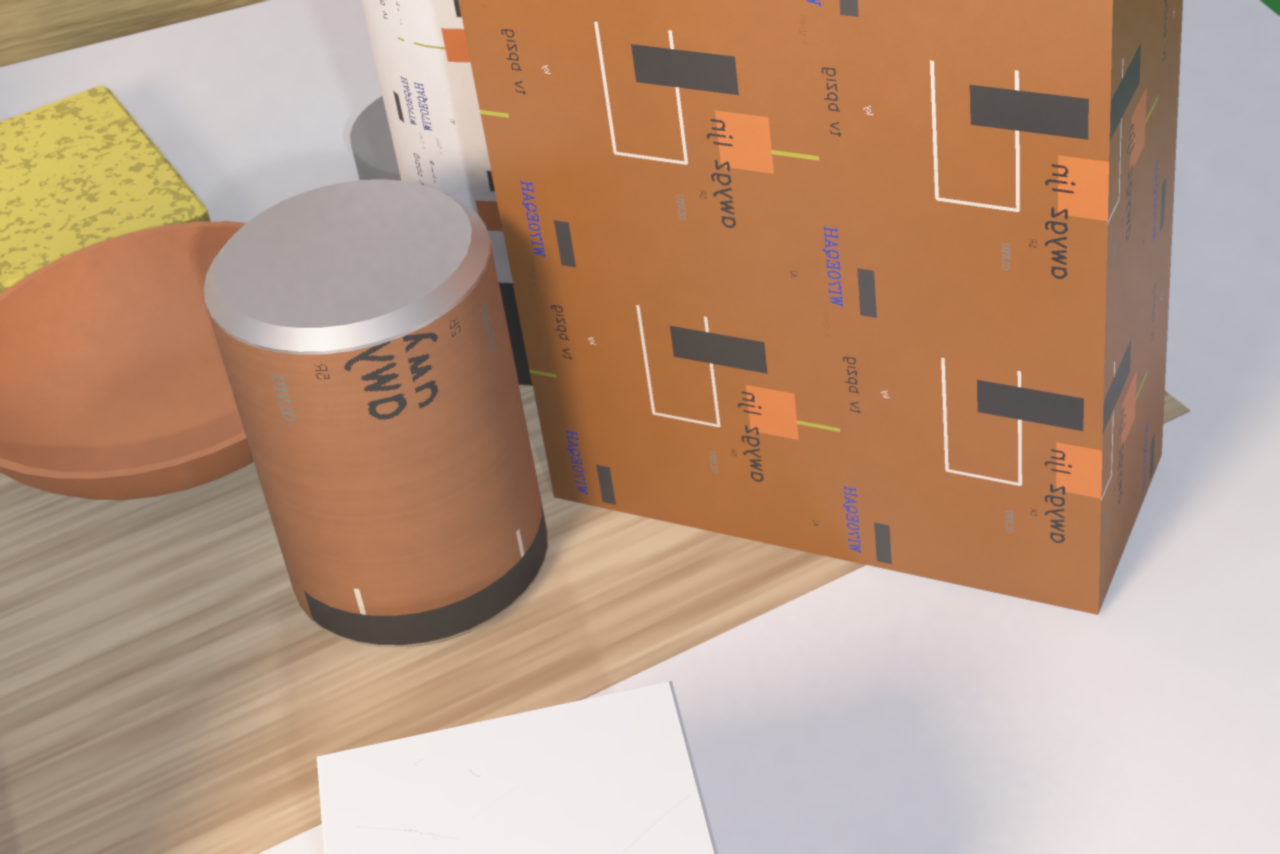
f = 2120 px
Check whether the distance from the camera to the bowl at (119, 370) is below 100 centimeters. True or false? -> True
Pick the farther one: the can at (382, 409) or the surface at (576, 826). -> can at (382, 409)
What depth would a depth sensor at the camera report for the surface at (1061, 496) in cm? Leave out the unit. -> 53.9
